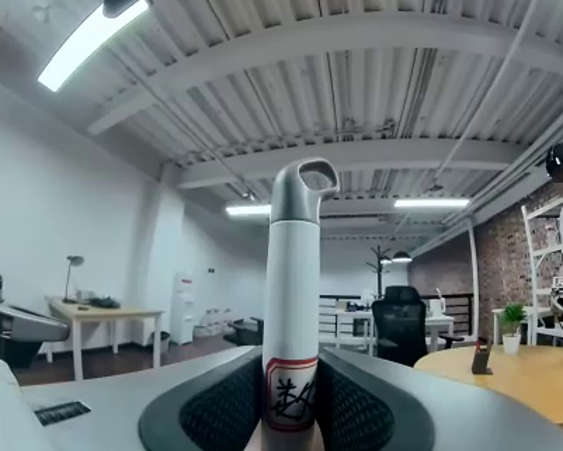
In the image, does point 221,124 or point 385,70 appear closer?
point 385,70

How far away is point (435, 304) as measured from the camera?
2535 mm

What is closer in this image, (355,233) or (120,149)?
(120,149)

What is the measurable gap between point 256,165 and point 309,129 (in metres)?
1.020

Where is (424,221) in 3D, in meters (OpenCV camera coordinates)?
(4.172, -0.166, 5.477)

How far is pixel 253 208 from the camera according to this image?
414.6 centimetres

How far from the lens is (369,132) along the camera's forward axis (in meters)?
2.769

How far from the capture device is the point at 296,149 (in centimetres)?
322.0

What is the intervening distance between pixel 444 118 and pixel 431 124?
18.8 cm

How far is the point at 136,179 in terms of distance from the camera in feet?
10.798

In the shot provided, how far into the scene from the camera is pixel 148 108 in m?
2.506

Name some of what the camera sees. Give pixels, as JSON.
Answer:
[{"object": "white broom handle", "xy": [291, 285]}]

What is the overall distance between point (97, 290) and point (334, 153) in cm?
406.6

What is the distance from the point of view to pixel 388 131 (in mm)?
2677

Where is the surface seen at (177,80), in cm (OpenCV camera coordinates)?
(-100.9, -140.6, 175.1)

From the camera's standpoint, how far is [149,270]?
3191mm

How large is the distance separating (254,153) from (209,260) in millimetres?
3030

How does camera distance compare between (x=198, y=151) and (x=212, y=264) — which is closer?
(x=198, y=151)
